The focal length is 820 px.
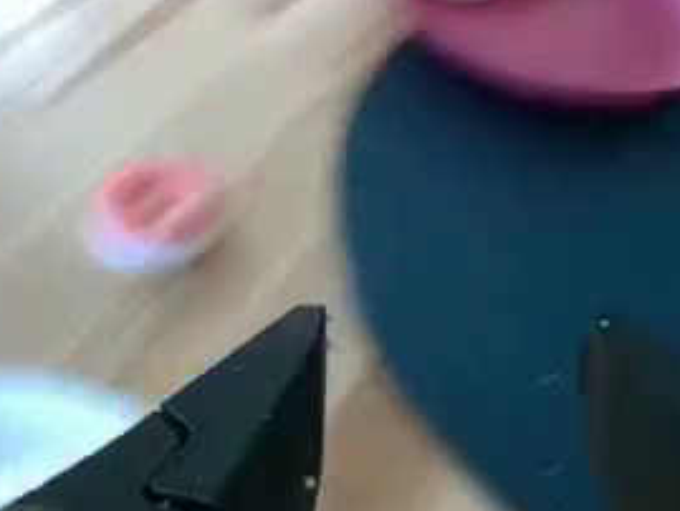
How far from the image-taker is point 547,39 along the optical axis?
443 millimetres

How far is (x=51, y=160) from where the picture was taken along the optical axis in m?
0.36

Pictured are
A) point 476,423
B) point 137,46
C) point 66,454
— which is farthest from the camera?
point 137,46

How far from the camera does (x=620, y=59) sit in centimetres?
43.6

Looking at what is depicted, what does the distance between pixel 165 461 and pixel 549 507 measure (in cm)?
23.2

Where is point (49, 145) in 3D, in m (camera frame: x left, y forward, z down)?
(0.127, 0.365, -0.049)

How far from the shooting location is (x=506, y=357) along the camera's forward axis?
309 millimetres

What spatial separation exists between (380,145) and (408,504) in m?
0.17

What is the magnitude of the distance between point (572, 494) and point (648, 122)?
0.22 metres

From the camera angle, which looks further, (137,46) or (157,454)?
(137,46)

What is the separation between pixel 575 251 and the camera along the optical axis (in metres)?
0.35

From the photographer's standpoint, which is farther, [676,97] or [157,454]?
[676,97]

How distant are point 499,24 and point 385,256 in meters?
0.18

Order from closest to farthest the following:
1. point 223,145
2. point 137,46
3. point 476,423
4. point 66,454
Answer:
point 66,454
point 476,423
point 223,145
point 137,46

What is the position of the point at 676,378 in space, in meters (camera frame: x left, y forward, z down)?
(-0.035, 0.083, 0.013)

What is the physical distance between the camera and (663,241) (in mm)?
358

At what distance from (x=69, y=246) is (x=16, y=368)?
0.187 ft

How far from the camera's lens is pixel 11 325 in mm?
303

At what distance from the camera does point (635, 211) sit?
370 mm

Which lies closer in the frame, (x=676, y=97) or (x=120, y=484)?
(x=120, y=484)

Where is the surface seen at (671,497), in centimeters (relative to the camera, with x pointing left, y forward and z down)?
(-3.2, 7.9, 2.4)

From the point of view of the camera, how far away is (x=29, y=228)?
1.093ft

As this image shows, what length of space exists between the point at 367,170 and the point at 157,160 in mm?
93
